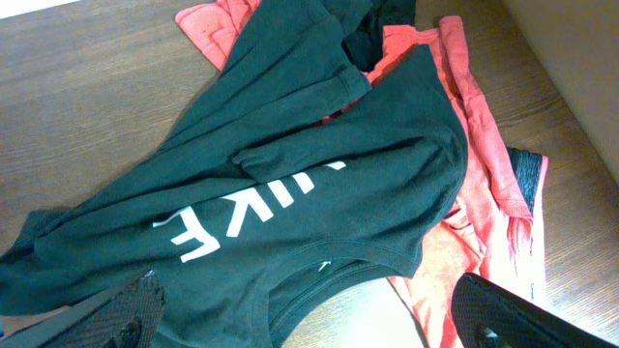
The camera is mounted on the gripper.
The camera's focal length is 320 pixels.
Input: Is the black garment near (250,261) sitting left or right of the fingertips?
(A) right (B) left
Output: (B) left
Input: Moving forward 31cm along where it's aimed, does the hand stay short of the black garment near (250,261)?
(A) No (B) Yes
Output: (A) No
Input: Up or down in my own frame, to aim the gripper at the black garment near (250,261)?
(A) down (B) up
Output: (A) down
